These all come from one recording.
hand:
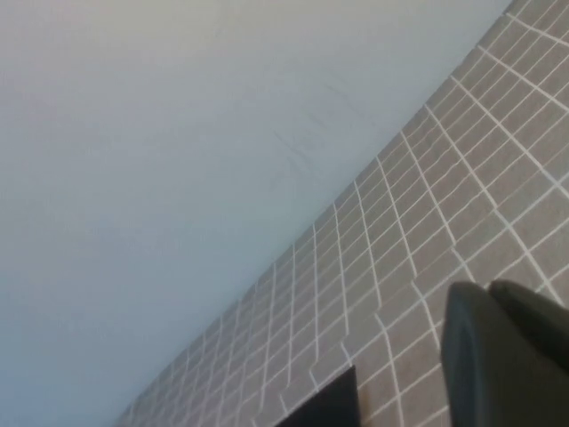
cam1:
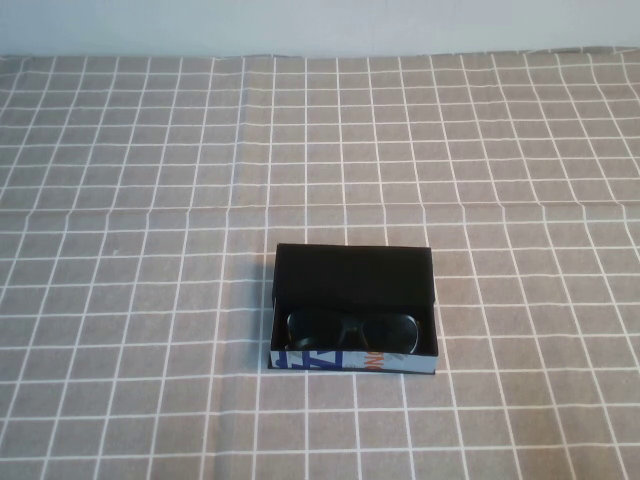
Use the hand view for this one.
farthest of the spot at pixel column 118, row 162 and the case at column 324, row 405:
spot at pixel column 118, row 162
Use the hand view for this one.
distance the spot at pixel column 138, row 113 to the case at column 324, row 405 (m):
0.54
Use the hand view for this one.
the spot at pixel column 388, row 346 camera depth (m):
0.51
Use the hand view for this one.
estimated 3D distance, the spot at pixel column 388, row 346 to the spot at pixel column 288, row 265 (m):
0.38
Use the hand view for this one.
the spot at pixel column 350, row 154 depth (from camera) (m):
0.86
